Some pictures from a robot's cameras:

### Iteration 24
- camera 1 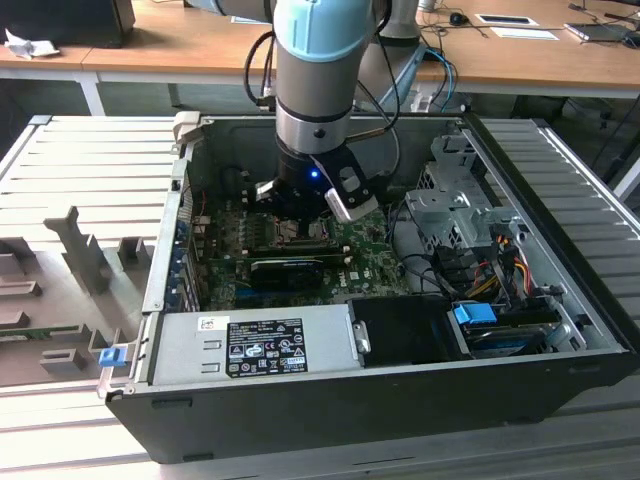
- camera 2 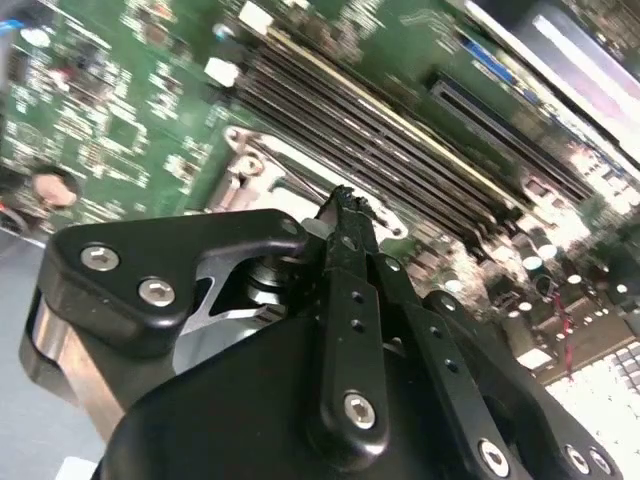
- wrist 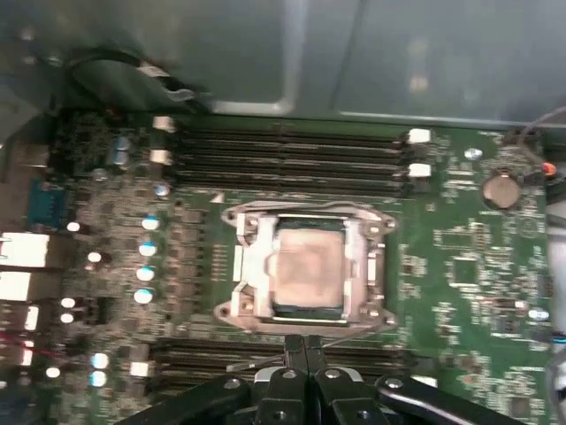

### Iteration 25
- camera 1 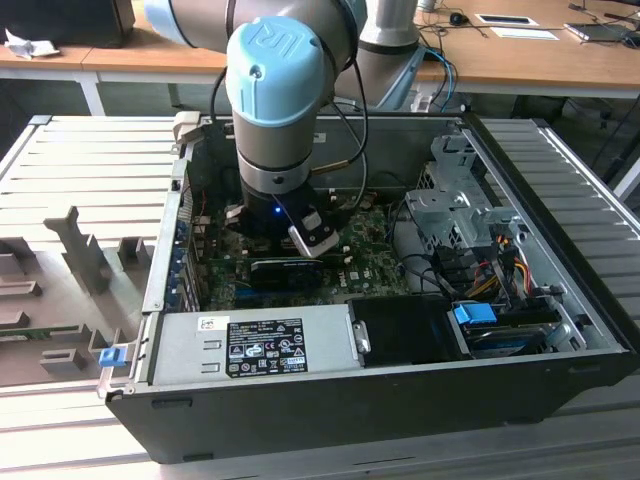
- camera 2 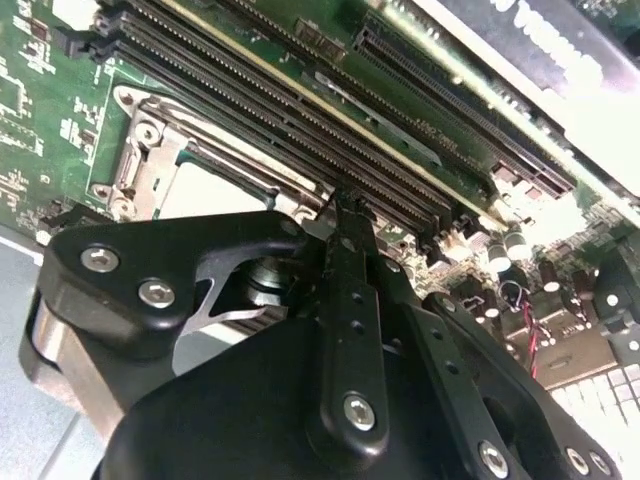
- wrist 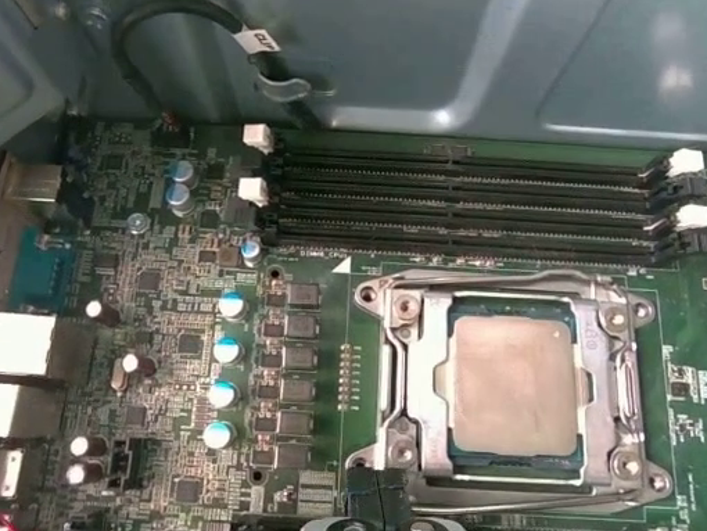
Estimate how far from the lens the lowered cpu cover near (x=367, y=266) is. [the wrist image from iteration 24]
0.199 m.

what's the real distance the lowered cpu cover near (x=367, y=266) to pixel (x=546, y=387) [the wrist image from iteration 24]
0.121 m.

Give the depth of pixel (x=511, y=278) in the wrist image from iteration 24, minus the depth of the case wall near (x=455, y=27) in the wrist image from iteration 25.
0.044 m.

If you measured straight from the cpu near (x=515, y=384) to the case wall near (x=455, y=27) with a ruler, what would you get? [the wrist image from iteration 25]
0.109 m.

